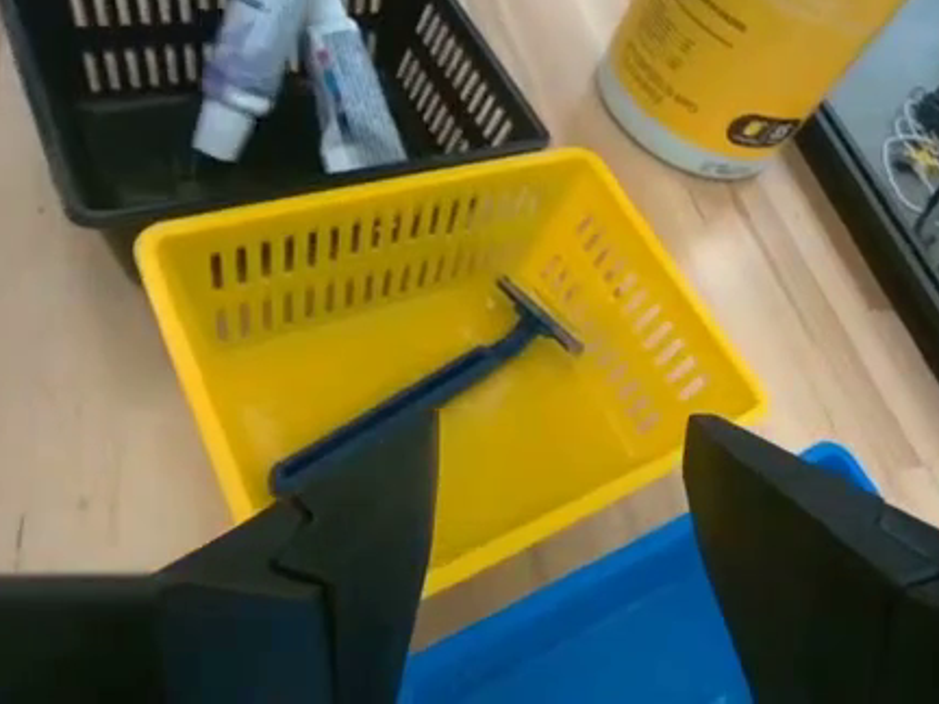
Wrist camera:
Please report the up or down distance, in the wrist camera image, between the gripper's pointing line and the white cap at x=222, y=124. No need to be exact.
up 3cm
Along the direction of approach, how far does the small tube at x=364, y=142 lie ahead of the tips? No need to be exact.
18cm
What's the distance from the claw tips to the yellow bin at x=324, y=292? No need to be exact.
14cm
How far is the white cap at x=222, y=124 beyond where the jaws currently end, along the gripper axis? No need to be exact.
17cm
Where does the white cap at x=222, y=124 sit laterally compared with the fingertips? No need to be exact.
left 12cm
